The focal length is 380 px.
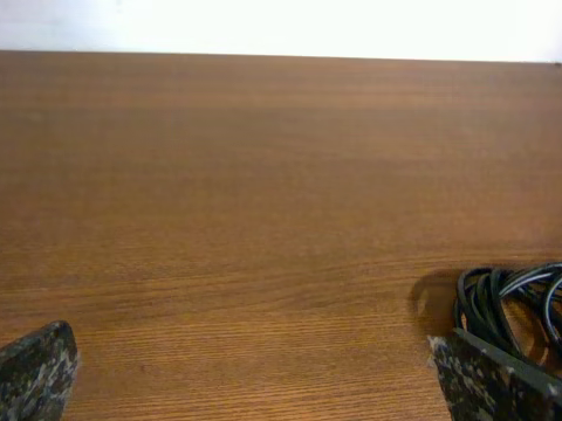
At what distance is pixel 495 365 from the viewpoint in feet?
0.253

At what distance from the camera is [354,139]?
16.92 inches

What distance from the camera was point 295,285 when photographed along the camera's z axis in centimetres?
28.4

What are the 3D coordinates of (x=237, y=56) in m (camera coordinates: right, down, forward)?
(-0.064, -0.222, 0.546)

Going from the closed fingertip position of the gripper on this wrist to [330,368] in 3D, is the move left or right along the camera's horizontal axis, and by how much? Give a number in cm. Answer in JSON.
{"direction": "right", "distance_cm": 3.7}

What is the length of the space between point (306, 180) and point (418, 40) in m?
0.363

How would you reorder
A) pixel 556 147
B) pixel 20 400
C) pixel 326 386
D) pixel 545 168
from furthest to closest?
pixel 556 147, pixel 545 168, pixel 326 386, pixel 20 400

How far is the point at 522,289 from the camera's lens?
0.954 ft

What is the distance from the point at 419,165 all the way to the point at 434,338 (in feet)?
0.659

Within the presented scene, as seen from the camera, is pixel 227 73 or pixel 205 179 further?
pixel 227 73

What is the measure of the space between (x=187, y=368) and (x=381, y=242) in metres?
0.184

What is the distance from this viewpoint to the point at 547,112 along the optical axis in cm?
52.7

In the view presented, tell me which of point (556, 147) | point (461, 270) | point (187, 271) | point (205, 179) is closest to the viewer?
point (187, 271)

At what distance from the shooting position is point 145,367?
0.229 m

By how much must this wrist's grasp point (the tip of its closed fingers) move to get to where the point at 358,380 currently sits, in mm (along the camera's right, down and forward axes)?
(54, 74, 146)

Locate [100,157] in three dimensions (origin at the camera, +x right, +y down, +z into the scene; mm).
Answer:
(-175, -52, 360)

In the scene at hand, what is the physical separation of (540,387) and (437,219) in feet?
0.999

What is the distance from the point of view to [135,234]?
300 mm

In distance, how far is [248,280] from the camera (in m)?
0.283

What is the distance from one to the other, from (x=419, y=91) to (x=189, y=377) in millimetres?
470

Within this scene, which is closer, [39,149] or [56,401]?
[56,401]

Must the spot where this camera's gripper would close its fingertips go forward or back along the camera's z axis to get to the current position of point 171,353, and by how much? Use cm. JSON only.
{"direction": "forward", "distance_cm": 14.2}

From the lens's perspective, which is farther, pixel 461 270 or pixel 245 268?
pixel 461 270

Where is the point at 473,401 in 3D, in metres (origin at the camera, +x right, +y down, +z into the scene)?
(0.042, 0.042, 0.085)

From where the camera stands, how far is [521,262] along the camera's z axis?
1.074ft

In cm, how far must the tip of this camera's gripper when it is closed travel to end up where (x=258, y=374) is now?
15.6

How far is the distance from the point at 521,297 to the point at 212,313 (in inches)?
9.16
